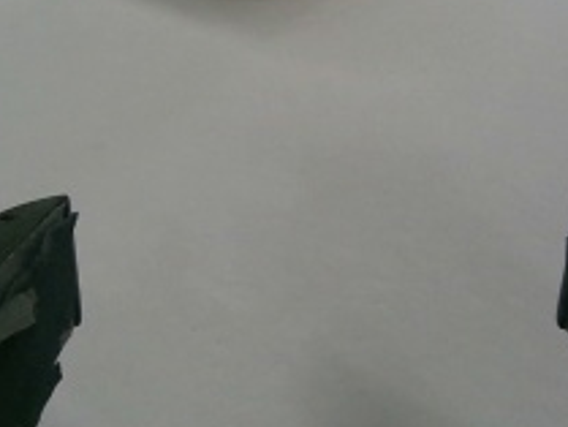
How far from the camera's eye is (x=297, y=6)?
239 mm

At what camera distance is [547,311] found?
6.20 inches

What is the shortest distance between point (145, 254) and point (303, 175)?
0.179 ft

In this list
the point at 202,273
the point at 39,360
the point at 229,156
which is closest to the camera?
the point at 39,360

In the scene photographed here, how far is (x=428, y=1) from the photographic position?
237mm

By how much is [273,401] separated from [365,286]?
40 millimetres

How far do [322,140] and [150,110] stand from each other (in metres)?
0.062

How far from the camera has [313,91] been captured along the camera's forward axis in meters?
0.209

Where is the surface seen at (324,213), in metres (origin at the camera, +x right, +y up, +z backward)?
(0.012, 0.000, -0.178)

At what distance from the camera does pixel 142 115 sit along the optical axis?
0.206 metres

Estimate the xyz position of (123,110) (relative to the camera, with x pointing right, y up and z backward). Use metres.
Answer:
(-0.057, 0.037, -0.208)

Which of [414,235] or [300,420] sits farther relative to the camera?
[414,235]

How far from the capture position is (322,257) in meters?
0.170

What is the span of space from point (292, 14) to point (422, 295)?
130mm

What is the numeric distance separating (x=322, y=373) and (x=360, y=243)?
0.040 m

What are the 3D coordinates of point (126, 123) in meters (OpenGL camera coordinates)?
(-0.055, 0.031, -0.204)

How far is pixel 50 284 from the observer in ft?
0.274

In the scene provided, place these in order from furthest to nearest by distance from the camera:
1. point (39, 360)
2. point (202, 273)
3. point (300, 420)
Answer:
point (202, 273) → point (300, 420) → point (39, 360)

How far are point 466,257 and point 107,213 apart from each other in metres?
0.107

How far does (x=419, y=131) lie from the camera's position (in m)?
0.196

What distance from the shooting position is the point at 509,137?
19.3 centimetres

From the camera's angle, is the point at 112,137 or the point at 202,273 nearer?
the point at 202,273

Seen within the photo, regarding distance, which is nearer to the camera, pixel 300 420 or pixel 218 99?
pixel 300 420
